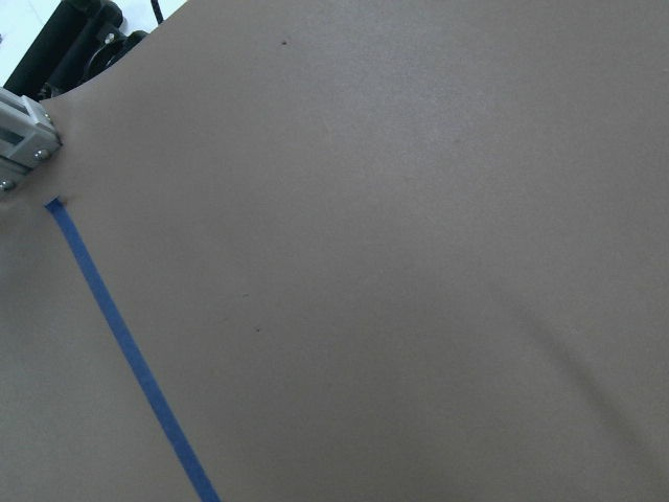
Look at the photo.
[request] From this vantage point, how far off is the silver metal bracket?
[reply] Approx. 30.7cm
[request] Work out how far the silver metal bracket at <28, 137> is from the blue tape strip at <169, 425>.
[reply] Approx. 20.2cm
